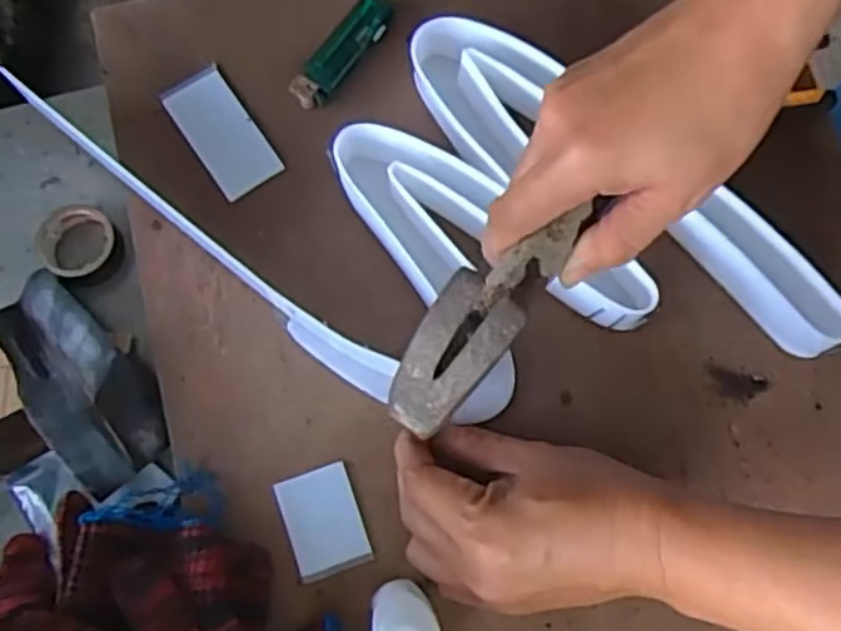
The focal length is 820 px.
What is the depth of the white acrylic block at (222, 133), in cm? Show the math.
Endpoints: (185, 80), (258, 186)
Physical span ≈ 7.7 cm
Span in the image = √((258 − 185)² + (186 − 80)²) = 129 px
Distance from the camera = focal length × physical span / span in the image = 820 × 7.7 / 129 = 48.9 cm
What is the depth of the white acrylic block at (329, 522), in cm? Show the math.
Endpoints: (306, 472), (339, 572)
Physical span ≈ 5.6 cm
Span in the image = √((339 − 306)² + (572 − 472)²) = 105 px
Distance from the camera = focal length × physical span / span in the image = 820 × 5.6 / 105 = 43.7 cm
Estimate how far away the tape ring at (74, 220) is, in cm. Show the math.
Endpoints: (34, 241), (116, 241)
Physical span ≈ 4.8 cm
Span in the image = 116 − 34 = 82 px
Distance from the camera = focal length × physical span / span in the image = 820 × 4.8 / 82 = 48.0 cm
